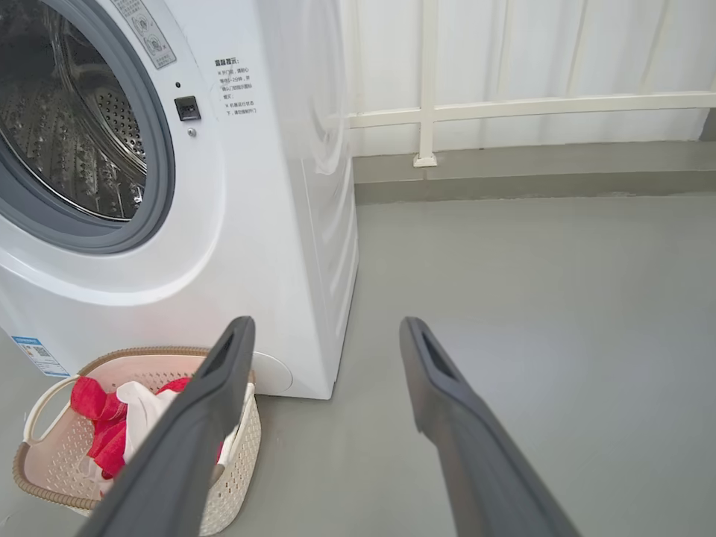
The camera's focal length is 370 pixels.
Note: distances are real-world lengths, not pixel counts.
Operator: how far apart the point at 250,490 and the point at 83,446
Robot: 10.6 inches
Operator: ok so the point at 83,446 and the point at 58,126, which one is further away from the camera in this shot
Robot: the point at 58,126
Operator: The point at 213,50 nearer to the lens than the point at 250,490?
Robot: yes
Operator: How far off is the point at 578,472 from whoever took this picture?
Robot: 20.4 inches
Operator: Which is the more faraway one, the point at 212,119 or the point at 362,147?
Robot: the point at 362,147
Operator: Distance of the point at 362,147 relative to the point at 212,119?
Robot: 43.0 inches
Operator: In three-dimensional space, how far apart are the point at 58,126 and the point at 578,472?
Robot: 42.7 inches
